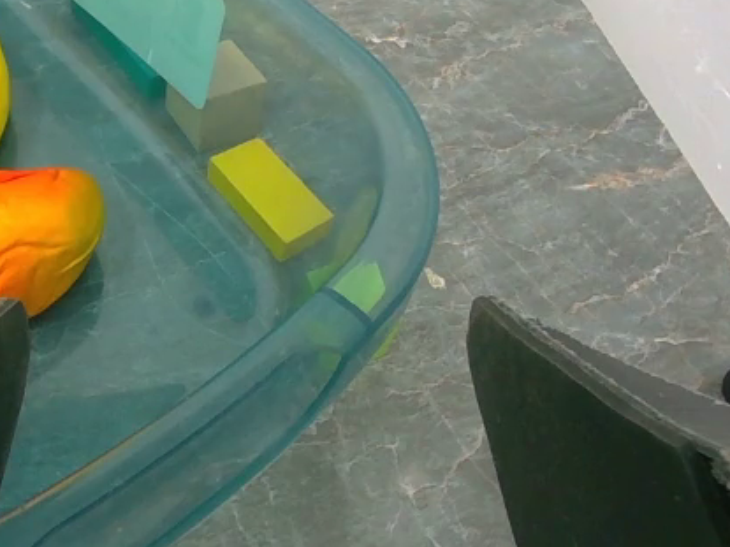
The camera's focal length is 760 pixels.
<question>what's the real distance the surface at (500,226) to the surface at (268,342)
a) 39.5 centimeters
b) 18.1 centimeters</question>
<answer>b) 18.1 centimeters</answer>
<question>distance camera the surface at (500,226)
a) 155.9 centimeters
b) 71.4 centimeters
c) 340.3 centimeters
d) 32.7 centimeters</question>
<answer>d) 32.7 centimeters</answer>
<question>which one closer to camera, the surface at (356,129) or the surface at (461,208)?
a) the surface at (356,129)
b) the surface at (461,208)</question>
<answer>a) the surface at (356,129)</answer>
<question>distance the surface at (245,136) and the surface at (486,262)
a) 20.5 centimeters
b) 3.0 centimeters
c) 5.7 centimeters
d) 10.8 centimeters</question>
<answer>d) 10.8 centimeters</answer>
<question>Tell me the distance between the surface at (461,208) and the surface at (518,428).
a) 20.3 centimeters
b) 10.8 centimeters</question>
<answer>a) 20.3 centimeters</answer>
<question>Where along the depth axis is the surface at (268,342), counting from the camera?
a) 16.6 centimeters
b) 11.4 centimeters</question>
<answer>a) 16.6 centimeters</answer>
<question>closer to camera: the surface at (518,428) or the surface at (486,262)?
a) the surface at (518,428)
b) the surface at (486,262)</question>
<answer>a) the surface at (518,428)</answer>
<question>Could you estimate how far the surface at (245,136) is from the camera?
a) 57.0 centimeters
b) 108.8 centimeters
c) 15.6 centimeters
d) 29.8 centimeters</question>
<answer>d) 29.8 centimeters</answer>
